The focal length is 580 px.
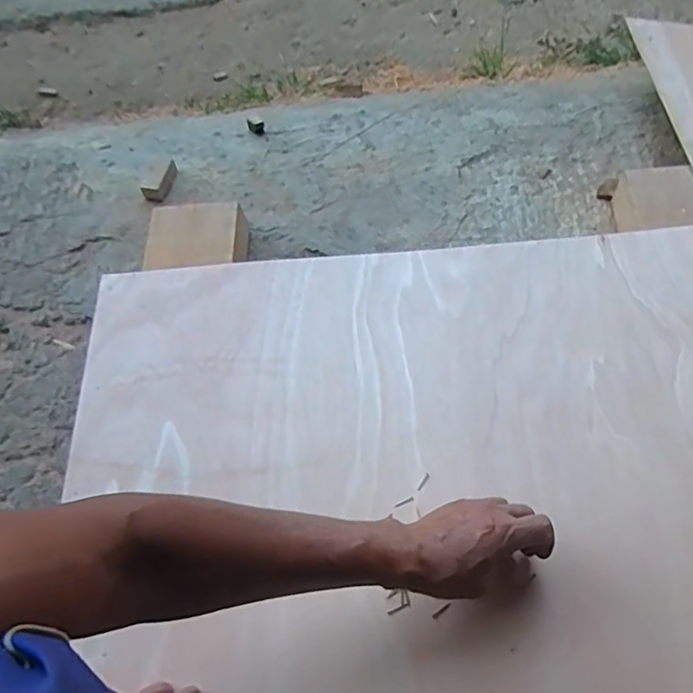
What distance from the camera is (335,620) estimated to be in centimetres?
50.9

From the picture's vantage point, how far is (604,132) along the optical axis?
0.96m

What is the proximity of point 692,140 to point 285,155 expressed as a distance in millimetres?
621

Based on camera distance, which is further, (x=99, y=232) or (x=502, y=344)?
(x=99, y=232)

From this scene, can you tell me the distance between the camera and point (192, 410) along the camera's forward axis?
2.137ft

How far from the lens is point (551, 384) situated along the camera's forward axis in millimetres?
617

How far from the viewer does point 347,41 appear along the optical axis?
1.34 m

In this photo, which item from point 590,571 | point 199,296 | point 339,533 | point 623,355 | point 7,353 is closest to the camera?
point 339,533

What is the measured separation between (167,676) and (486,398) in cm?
40.7

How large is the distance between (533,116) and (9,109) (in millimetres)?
1017

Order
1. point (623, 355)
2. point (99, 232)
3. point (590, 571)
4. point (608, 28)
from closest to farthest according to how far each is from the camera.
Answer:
1. point (590, 571)
2. point (623, 355)
3. point (99, 232)
4. point (608, 28)

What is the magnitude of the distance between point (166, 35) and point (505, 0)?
75.0cm

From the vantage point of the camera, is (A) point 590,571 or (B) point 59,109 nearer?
(A) point 590,571

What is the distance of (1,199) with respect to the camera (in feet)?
3.25

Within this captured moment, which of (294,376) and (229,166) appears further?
(229,166)

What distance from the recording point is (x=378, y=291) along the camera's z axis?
0.71 m

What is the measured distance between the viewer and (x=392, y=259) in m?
0.74

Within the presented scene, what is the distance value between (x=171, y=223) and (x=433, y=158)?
41.7 cm

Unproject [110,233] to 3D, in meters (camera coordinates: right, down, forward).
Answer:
(-0.348, -0.162, 0.932)

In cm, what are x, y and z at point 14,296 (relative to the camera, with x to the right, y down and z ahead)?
(-47.4, -6.5, 89.6)

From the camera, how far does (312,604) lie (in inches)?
20.31

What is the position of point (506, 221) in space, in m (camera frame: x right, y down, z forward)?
(0.243, -0.183, 0.887)

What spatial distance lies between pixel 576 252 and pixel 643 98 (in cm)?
47.5
